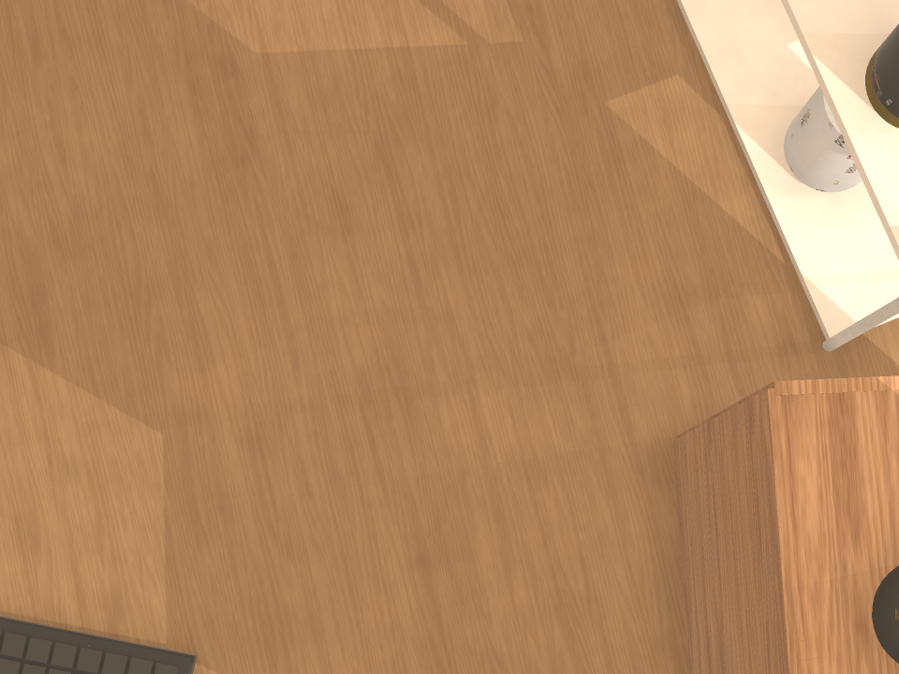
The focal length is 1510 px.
The point at (685, 534) has a depth from the camera of 1.11 m.
The range from the camera to the point at (875, 591) is 0.80 m.
Between the point at (891, 204) and the point at (684, 558), the more distant from the lens is the point at (684, 558).
The distance between the camera and the point at (616, 399) comes out to 1.15 m.
Measured in 3D, the distance from the point at (573, 88) to the point at (684, 558) is 0.37 m.
The camera sees the point at (573, 88) at a depth of 1.19 m.
